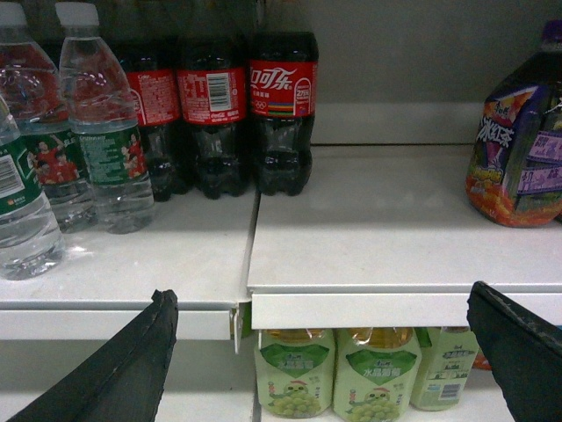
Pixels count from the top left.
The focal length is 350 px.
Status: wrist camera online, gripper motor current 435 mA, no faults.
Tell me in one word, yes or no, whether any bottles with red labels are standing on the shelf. Yes
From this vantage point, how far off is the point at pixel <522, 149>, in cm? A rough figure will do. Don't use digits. Thirty-four centimetres.
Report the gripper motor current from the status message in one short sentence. The gripper motor current is 435 mA.
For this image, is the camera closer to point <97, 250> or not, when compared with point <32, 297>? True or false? False.
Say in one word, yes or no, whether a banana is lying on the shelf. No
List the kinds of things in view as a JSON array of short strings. ["clear water bottles", "dark cola bottles with red labels", "dark bottle with a purple and orange label", "light green drink packages", "white shelves", "black gripper fingers"]
